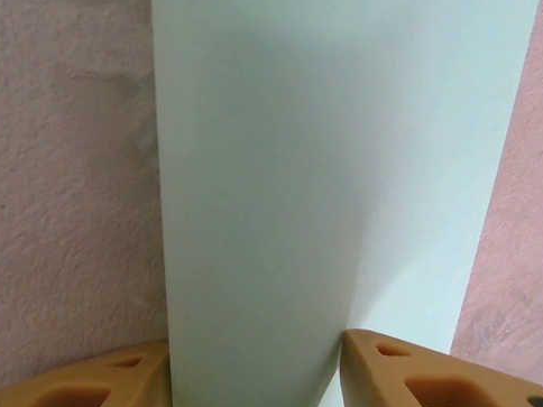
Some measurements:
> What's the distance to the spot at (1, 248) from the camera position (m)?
around 0.066 meters
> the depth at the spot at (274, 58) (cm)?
around 7.0 centimeters
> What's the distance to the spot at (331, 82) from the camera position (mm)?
around 76 millimeters
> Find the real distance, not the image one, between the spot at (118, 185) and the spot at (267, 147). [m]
around 0.026 meters
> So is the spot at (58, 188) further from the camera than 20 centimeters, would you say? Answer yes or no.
no
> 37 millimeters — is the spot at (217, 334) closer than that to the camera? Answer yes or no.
no
